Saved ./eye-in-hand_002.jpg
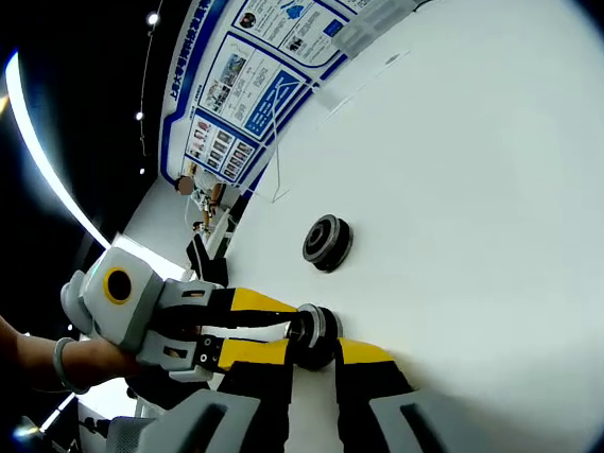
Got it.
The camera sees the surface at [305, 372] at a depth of 131 mm.
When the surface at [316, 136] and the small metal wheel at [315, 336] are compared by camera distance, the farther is the surface at [316, 136].
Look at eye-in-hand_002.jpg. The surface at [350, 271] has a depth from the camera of 151 mm.
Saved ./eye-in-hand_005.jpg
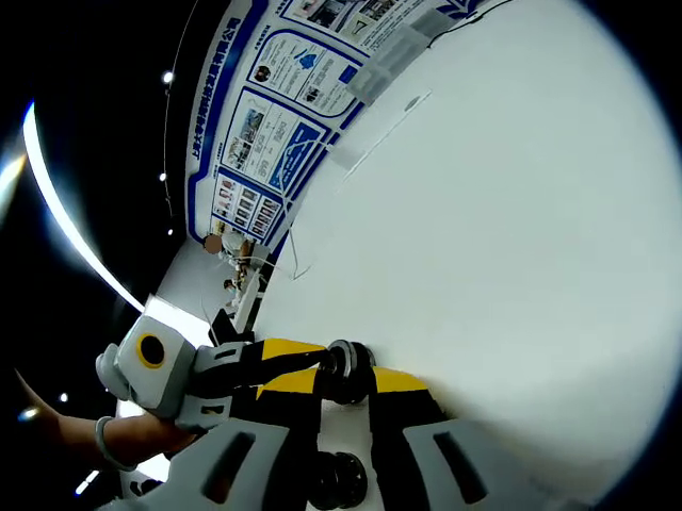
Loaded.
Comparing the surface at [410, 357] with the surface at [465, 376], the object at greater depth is the surface at [410, 357].
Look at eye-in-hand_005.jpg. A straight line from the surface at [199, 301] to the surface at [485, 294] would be 4692 mm long.
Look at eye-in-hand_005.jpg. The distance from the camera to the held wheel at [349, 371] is 117 mm.
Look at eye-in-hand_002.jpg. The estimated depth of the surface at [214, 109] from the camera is 2444 mm.
